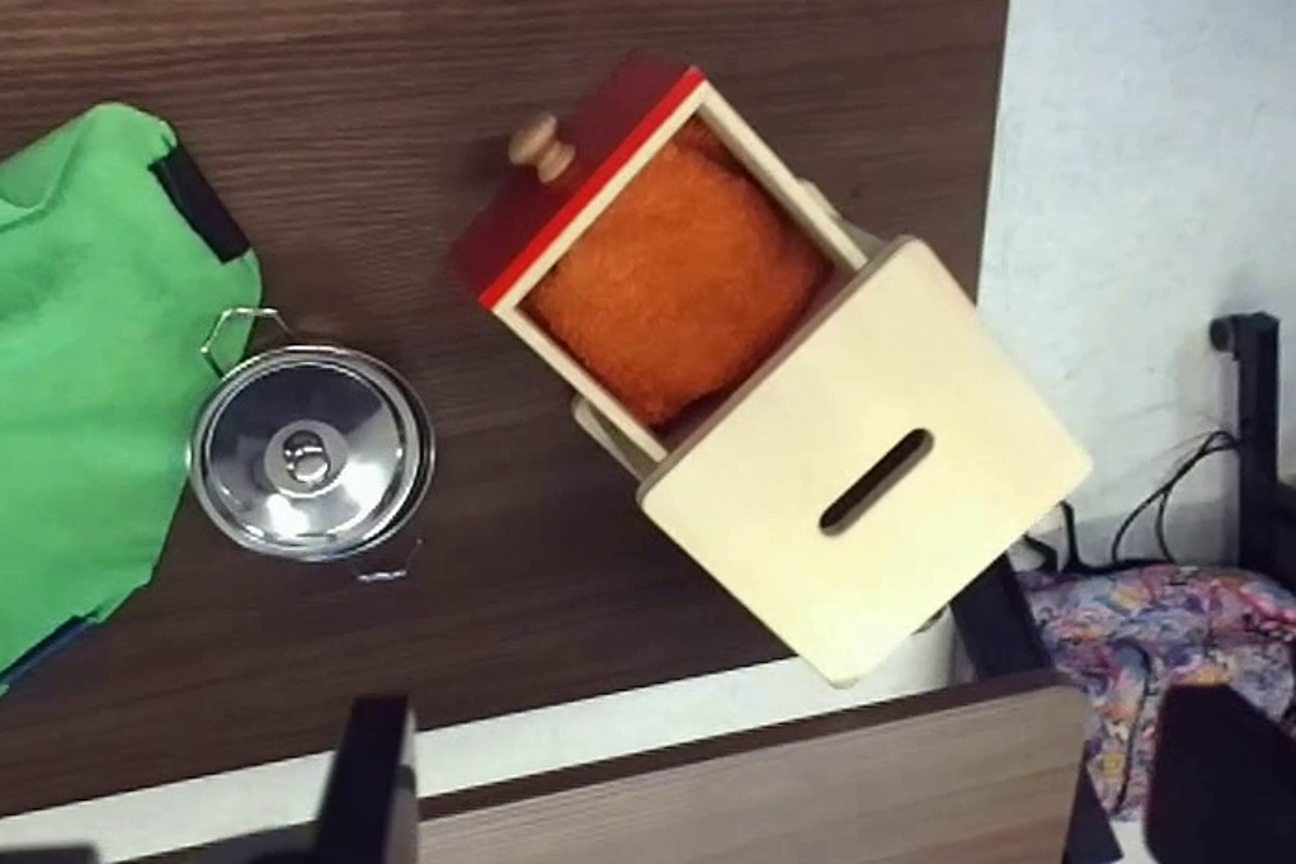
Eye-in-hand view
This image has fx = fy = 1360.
If y grows downward from the top of the photo, does the lid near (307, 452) have a smaller y than the pot handle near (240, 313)? no
If every pixel's y were replaced by height minus y, which side would the lid land on, left or right? left
A card covers exactly one half of the image, right or left. Which half must it be if the pot handle is hidden? left
Panning which way, left or right, would be sensible if you want the pot handle centred in the shot? left
If a grasp were aimed at the exact centre of this view, on which side of the gripper would the lid be, left or right? left
